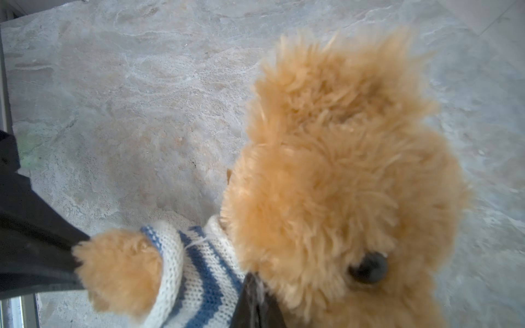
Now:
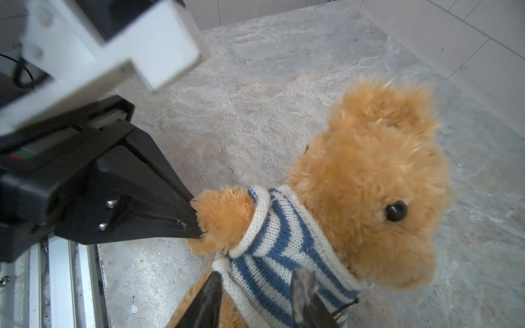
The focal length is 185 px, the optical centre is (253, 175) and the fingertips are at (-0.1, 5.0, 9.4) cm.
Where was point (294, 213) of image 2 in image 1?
[221, 267]
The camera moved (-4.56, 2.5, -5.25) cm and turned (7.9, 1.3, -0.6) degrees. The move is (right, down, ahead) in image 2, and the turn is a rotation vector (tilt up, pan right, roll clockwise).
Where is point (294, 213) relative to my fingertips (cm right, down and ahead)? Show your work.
Same point in image 1: (221, 267)
Lens distortion: small
Without the rotation = (221, 267) rotated by (-7.9, -1.3, 0.6) degrees = (213, 302)
Parallax in y = 302 - 213 = 89 px
Pixels from centre = 302 - 175 = 127 px
Depth = (focal length · move down - pixels from centre · move ahead) / parallax = (185 · 2.5 - 127 · (-5.25)) / 89 = (462.5 - (-666.75)) / 89 = 1129.25 / 89 = 12.7 cm
Right of the camera ≈ 2.8 cm
Down from the camera ≈ 2.4 cm
Offset = (right, down, depth) - fingertips = (2.8, 2.4, 12.7) - (-0.1, 5.0, 9.4) = (2.9, -2.6, 3.3) cm
Would the fingertips close on that exact spot? no
